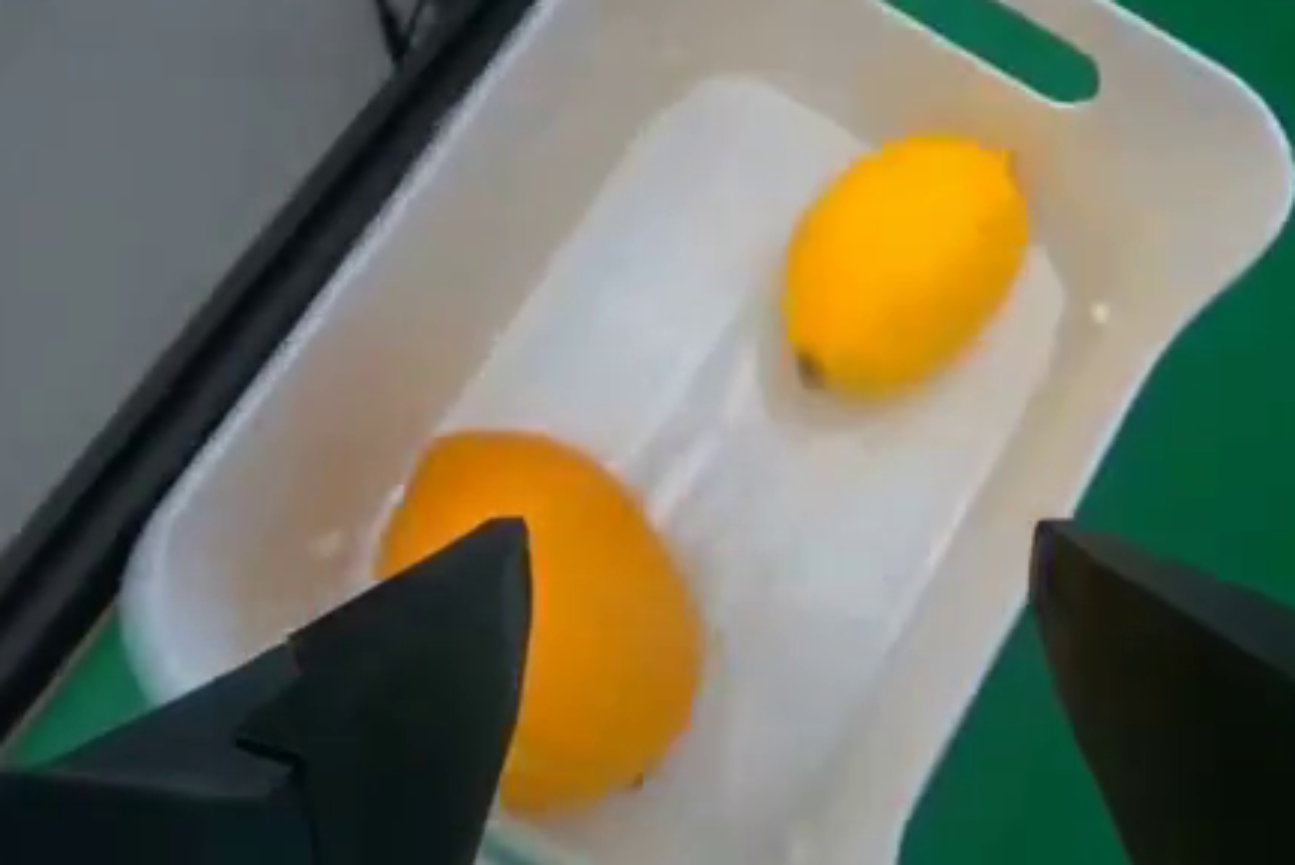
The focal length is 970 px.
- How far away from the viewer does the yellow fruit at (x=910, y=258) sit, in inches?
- I'd say 8.4 inches.
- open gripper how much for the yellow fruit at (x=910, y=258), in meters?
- Maybe 0.065 meters.
